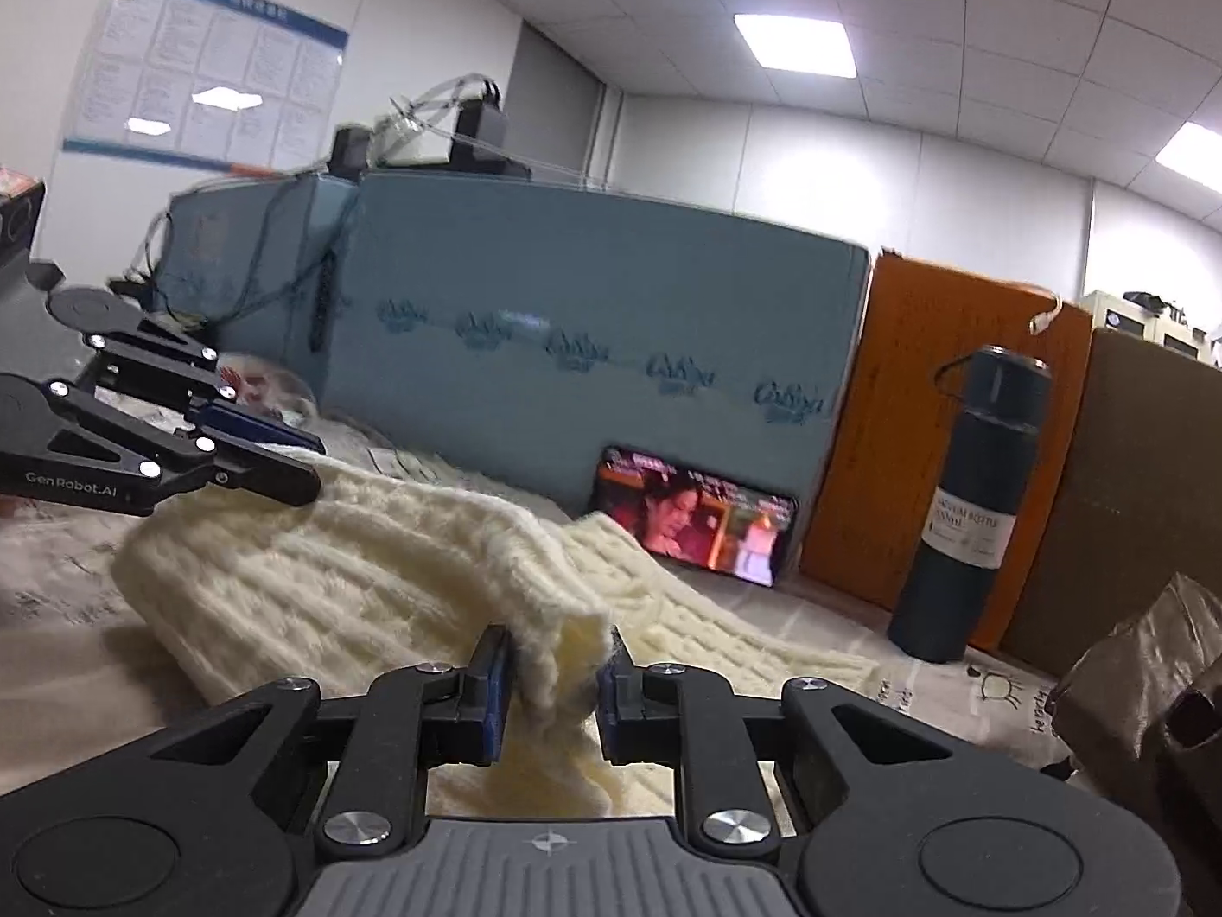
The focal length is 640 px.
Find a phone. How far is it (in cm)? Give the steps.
Position in the image: (693, 525)
Edges: (592, 487), (786, 543)
Size in pixels = √((786 − 592)² + (543 − 487)²) = 202 px
True size ≈ 16.1 cm
Depth = focal length × true size / size in pixels = 640 × 16.1 / 202 = 51.0 cm
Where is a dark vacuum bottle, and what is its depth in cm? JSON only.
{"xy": [969, 506], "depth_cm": 37.0}
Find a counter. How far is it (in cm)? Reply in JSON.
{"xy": [49, 602], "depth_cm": 22.9}
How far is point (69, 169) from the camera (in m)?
1.680
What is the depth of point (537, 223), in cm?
50.8
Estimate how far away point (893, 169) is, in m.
3.140
